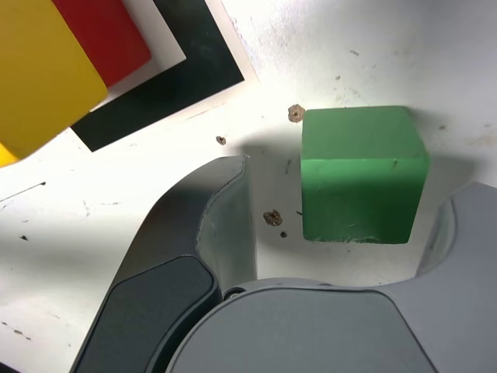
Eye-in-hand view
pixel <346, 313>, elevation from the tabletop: 94 millimetres
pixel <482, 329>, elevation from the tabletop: 94 millimetres
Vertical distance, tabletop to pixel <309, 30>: 0 millimetres
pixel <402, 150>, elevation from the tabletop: 34 millimetres
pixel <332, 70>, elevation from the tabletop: 0 millimetres
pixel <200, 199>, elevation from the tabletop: 58 millimetres
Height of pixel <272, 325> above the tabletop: 98 millimetres
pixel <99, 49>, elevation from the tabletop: 31 millimetres
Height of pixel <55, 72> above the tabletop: 56 millimetres
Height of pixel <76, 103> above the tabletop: 56 millimetres
